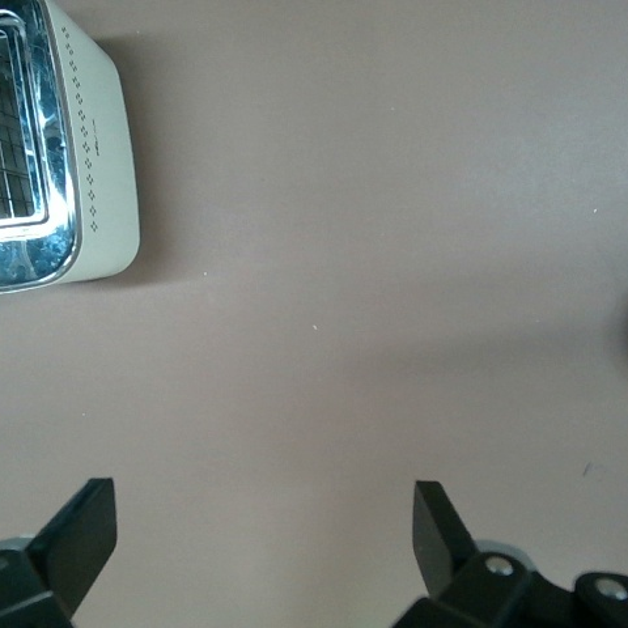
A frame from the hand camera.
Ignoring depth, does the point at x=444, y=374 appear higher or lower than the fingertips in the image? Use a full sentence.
In the image, the point at x=444, y=374 appears higher than the fingertips.

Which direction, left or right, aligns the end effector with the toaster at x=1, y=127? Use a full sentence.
To grasp the toaster at x=1, y=127, the jaws have to slide left.

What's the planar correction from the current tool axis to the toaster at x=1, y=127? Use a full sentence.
The alignment correction needed for the toaster at x=1, y=127 in the gripper frame is 238 millimetres to the left and 200 millimetres up.

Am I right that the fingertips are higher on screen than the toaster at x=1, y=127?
No.

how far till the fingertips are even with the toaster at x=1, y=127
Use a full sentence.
The fingertips would draw level with the toaster at x=1, y=127 after a forward move of 277 millimetres.

